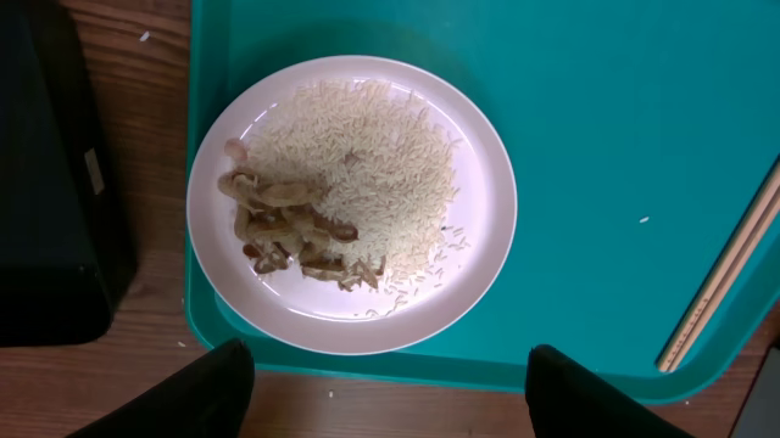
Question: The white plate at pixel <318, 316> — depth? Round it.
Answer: About 26cm from the camera.

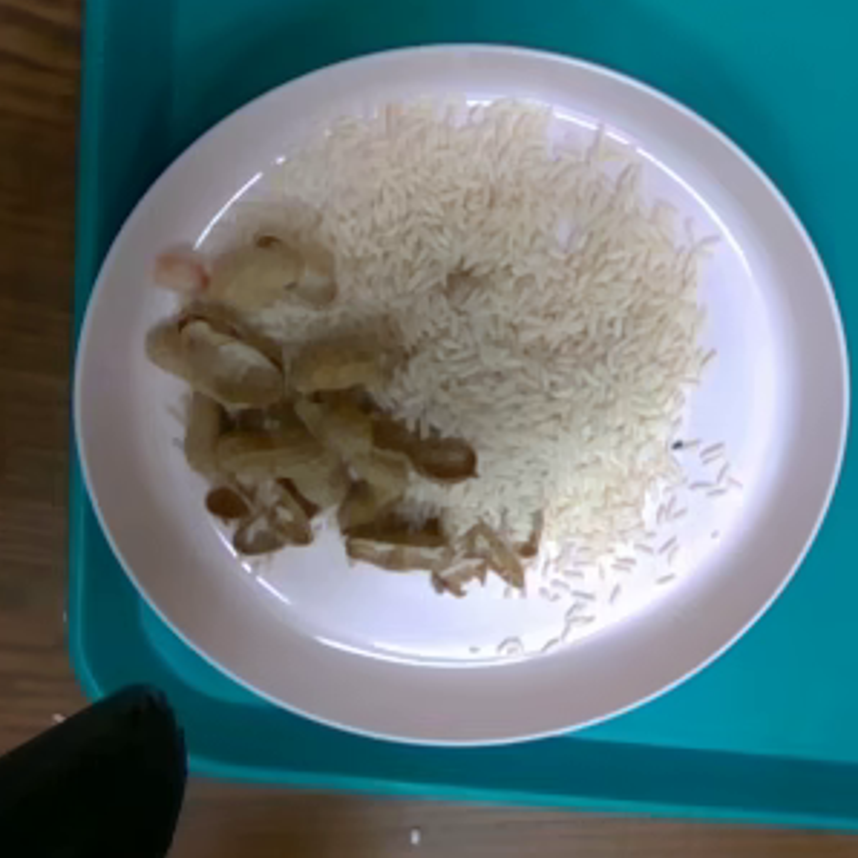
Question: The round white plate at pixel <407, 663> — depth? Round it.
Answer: About 27cm from the camera.

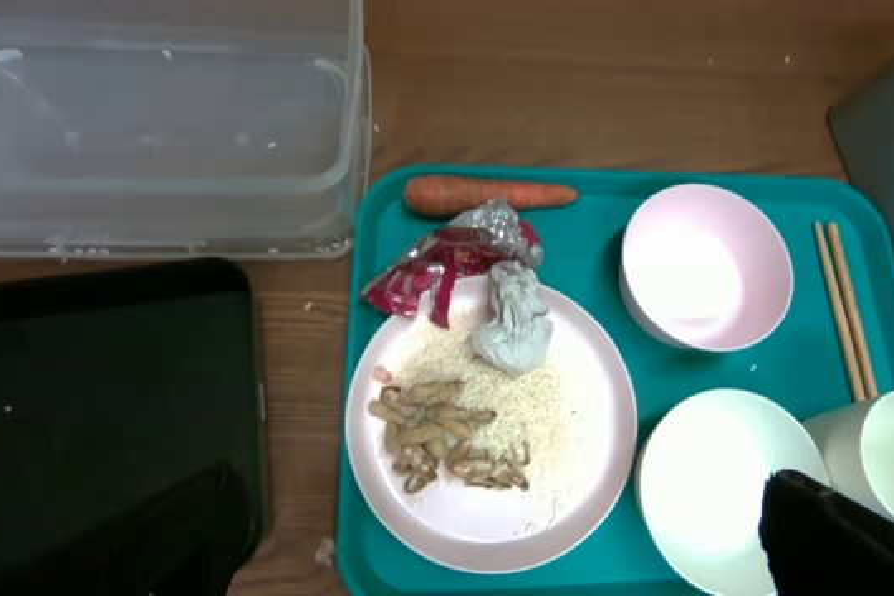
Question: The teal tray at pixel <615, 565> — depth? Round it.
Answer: About 34cm from the camera.

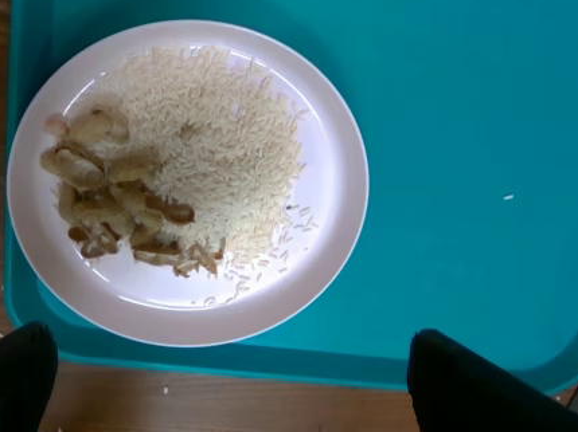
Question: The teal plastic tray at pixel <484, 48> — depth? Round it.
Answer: About 23cm from the camera.

